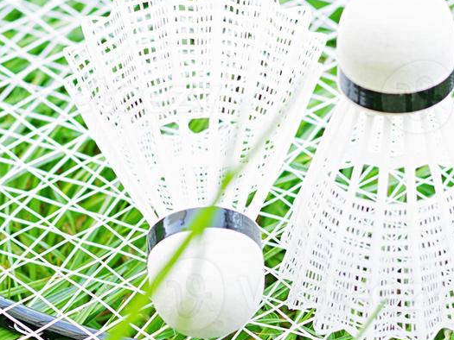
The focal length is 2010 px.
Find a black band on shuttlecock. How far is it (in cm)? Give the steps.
Location: (399, 98)
Opposite edges: (345, 96), (450, 96)
Span in pixels = 450 - 345 = 105 px
Physical span ~ 2.3 cm
Depth = focal length * physical span / span in pixels = 2010 * 2.3 / 105 = 44.0 cm
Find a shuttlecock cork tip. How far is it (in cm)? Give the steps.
Location: (396, 36)
Opposite edges: (336, 47), (453, 28)
Span in pixels = sqrt((453 - 336)**2 + (47 - 28)**2) = 119 px
Physical span ~ 2.6 cm
Depth = focal length * physical span / span in pixels = 2010 * 2.6 / 119 = 43.9 cm
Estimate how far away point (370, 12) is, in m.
0.437
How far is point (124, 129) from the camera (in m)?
0.485
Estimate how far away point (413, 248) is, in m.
0.466
